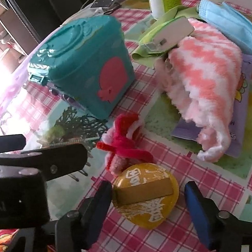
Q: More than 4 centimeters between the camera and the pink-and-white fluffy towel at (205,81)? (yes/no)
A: Yes
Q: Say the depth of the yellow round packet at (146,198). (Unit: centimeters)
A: It's roughly 11 centimeters from the lens.
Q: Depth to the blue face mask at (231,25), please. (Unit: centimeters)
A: 11 centimeters from the camera.
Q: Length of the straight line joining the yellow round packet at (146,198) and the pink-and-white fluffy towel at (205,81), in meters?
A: They're about 0.09 meters apart.
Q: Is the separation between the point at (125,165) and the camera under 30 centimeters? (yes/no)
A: Yes
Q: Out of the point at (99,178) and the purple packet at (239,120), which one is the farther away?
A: Looks like the point at (99,178).
